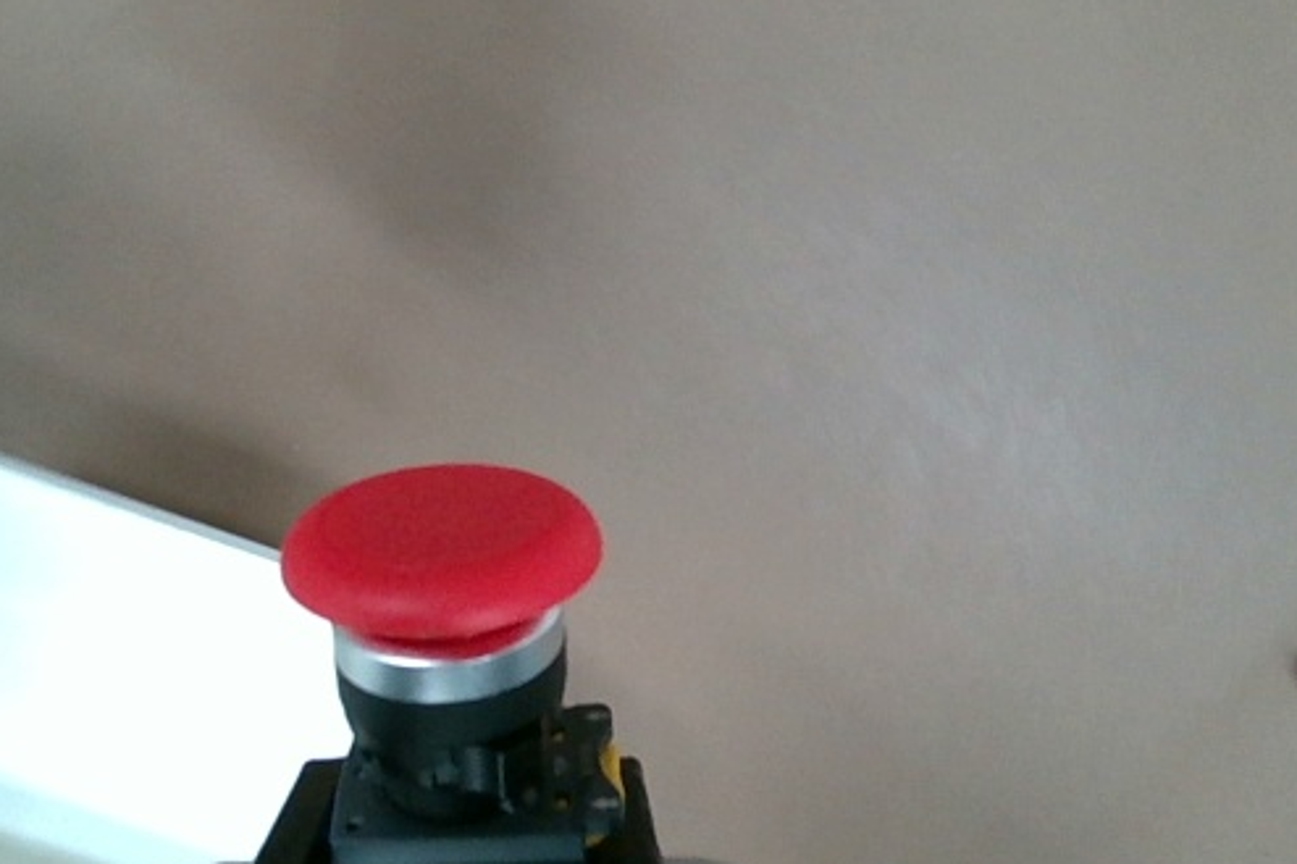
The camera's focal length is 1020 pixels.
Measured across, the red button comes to 3.9 cm.
